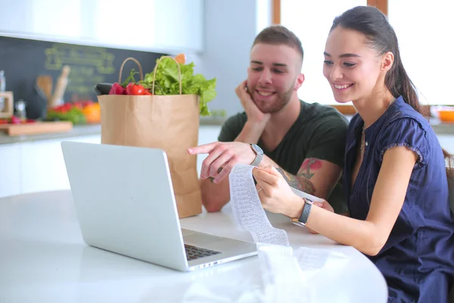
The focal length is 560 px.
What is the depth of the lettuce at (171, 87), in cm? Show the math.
Edges: (142, 81), (210, 112)
Real span ~ 20.9 cm
Span in the image = sqrt((210 - 142)**2 + (112 - 81)**2) = 75 px
Depth = focal length * real span / span in the image = 560 * 20.9 / 75 = 156.1 cm
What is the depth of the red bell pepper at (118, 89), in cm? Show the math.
Edges: (108, 92), (125, 92)
Real span ~ 4.5 cm
Span in the image = 125 - 108 = 17 px
Depth = focal length * real span / span in the image = 560 * 4.5 / 17 = 148.2 cm
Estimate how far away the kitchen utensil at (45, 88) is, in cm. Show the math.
Edges: (46, 75), (46, 99)
Real span ~ 16.5 cm
Span in the image = 99 - 75 = 24 px
Depth = focal length * real span / span in the image = 560 * 16.5 / 24 = 385.0 cm
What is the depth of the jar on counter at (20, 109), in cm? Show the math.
Edges: (21, 99), (22, 119)
Real span ~ 13.0 cm
Span in the image = sqrt((22 - 21)**2 + (119 - 99)**2) = 20 px
Depth = focal length * real span / span in the image = 560 * 13.0 / 20 = 364.0 cm
